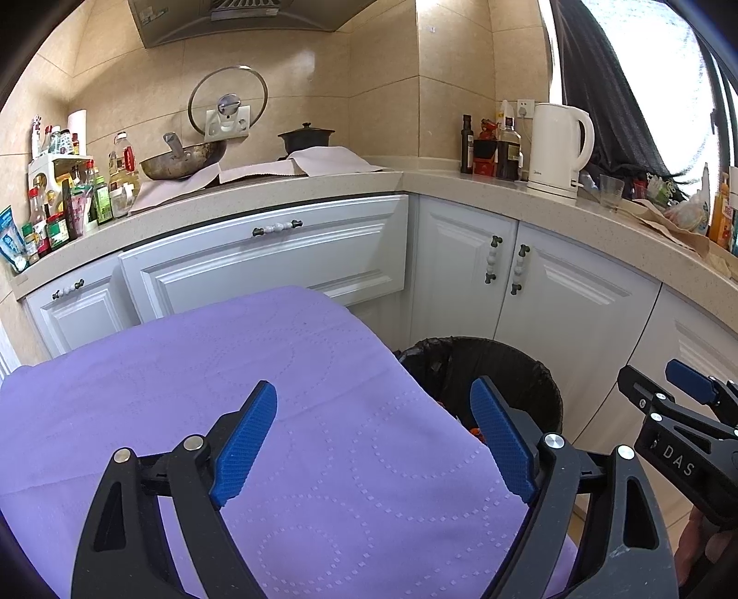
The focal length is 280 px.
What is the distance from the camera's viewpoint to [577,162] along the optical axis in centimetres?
50.3

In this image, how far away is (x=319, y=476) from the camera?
7.75 inches

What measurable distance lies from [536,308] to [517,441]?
1.902ft

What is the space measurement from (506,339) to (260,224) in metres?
0.652

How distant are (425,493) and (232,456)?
0.169 metres

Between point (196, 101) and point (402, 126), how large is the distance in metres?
0.812

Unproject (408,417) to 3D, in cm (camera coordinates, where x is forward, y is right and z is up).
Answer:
(24.7, 3.3, -10.0)

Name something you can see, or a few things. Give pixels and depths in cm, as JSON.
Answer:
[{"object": "purple cloth", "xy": [230, 364], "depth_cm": 31.0}, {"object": "bin", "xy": [512, 364], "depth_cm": 44.0}, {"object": "wok", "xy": [184, 161], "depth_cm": 58.9}, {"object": "black pot", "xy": [306, 136], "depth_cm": 80.1}]

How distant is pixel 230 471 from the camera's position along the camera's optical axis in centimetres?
6.7

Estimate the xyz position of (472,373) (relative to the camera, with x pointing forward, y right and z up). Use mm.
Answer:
(478, 179, -115)

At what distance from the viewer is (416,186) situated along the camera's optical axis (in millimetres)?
744

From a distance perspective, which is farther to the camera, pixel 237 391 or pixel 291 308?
pixel 291 308

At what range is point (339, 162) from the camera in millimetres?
796

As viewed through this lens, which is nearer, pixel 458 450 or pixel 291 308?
pixel 458 450

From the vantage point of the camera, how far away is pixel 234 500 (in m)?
0.168

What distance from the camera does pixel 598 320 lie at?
427 millimetres

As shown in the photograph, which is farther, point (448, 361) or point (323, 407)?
point (448, 361)

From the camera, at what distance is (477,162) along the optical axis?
92.6 cm
